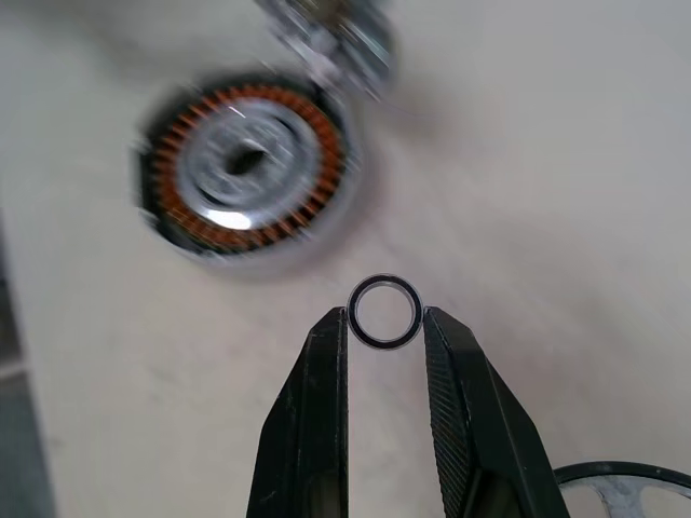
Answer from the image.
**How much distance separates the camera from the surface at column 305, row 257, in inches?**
6.9 in

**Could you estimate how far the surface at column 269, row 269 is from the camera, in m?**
0.174 m

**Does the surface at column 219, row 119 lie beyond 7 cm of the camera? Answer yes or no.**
yes

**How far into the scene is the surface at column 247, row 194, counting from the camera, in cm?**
16.6 cm

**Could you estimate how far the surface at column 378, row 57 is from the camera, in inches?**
6.2 in

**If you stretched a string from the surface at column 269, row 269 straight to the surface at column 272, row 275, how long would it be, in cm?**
0.3 cm

